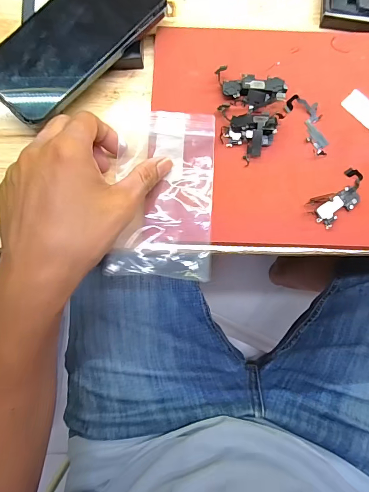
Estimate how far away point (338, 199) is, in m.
0.271
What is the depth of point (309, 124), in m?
0.283
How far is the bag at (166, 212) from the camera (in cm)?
27.0
